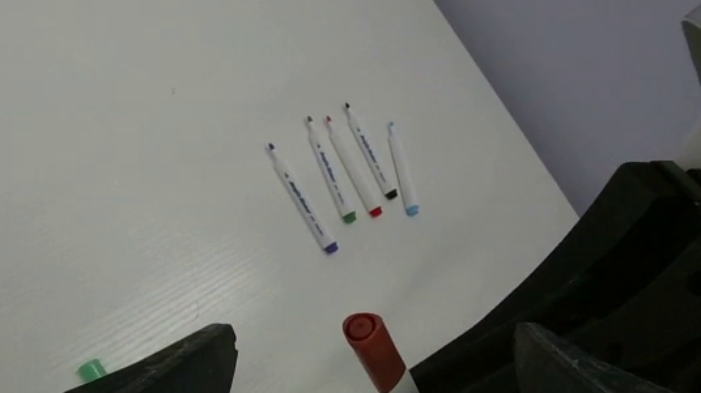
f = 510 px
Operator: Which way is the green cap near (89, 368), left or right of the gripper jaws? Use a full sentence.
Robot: To reach the green cap near (89, 368), the hand has to go left.
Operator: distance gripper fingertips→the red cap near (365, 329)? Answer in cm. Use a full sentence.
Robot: The Euclidean distance from the gripper fingertips to the red cap near (365, 329) is 0.3cm.
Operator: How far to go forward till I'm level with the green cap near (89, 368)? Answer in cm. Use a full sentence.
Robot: The fingertips would come level with the green cap near (89, 368) after a forward move of 6.9cm.
